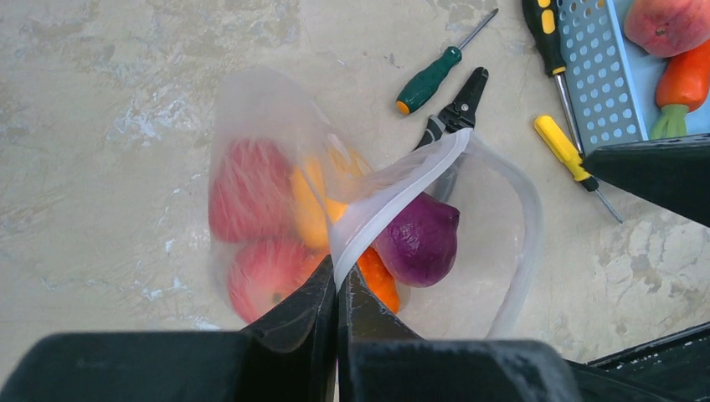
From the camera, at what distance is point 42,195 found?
329 millimetres

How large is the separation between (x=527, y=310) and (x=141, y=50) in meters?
0.473

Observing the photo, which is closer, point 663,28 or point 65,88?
point 65,88

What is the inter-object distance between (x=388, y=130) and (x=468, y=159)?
91 mm

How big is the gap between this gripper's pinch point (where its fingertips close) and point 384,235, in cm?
9.8

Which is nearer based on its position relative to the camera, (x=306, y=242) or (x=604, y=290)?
(x=306, y=242)

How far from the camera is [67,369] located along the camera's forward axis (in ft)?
0.099

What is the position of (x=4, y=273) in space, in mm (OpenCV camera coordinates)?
(-321, 64, 324)

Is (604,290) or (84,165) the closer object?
(84,165)

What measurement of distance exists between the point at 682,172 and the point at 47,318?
466mm

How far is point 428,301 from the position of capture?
37.4 centimetres

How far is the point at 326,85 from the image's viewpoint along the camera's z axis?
366 millimetres

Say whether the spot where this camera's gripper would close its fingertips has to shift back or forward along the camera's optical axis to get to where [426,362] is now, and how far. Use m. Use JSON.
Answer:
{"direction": "back", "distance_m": 0.117}

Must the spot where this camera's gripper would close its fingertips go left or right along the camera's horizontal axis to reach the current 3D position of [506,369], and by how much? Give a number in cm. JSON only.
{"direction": "right", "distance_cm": 2.0}

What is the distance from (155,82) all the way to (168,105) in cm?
2.6

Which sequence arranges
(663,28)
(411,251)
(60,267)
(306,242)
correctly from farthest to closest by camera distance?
(663,28)
(60,267)
(306,242)
(411,251)

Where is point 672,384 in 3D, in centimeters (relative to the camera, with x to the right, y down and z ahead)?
(35.1, 20.4, 40.2)

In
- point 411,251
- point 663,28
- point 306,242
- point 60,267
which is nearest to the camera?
point 411,251

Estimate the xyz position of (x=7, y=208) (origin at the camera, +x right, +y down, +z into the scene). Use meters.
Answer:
(-0.321, 0.005, 0.325)

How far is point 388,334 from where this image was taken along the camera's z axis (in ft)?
0.246

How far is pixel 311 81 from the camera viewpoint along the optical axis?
36.4cm

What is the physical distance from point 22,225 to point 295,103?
0.275m

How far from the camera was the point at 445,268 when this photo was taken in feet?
0.832

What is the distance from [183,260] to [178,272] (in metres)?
0.012

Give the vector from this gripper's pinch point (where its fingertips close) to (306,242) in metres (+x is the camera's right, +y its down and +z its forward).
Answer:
(-0.035, 0.007, 0.136)

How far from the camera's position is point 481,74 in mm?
377

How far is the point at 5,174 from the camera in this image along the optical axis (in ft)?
1.069
